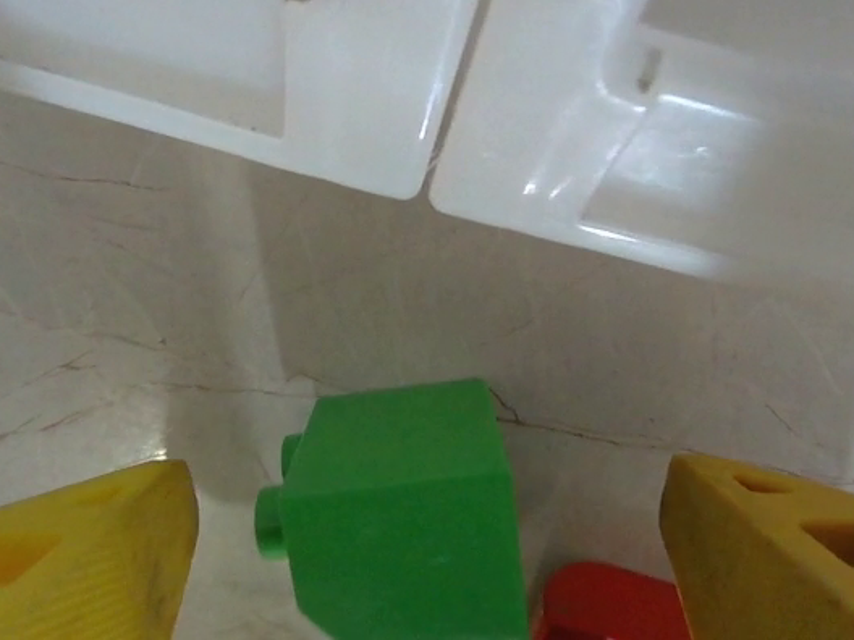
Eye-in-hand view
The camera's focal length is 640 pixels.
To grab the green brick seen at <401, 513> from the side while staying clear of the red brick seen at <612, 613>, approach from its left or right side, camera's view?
left
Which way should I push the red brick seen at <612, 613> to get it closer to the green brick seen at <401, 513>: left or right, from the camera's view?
left
